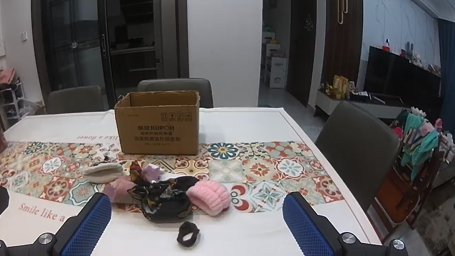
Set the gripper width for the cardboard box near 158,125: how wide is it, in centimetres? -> roughly 23.6 centimetres
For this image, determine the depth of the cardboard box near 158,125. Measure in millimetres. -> The camera is 566 millimetres from the cardboard box near 158,125.
